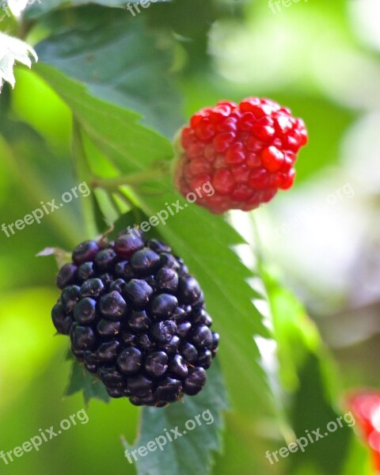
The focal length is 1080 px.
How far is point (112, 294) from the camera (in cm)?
13.1
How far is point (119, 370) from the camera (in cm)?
13.0
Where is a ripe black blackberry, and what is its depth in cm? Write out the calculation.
Position in the image: (135, 318)
Opposite edges: (81, 244), (191, 394)
Size in pixels = √((191 - 81)² + (394 - 244)²) = 186 px
Actual size ≈ 2.3 cm
Distance = focal length × actual size / size in pixels = 1080 × 2.3 / 186 = 13.4 cm
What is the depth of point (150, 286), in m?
0.13
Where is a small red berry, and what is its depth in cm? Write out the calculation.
Position in the image: (240, 153)
Opposite edges: (176, 181), (303, 124)
Size in pixels = √((303 - 176)² + (181 - 124)²) = 139 px
Actual size ≈ 1.8 cm
Distance = focal length × actual size / size in pixels = 1080 × 1.8 / 139 = 14.0 cm
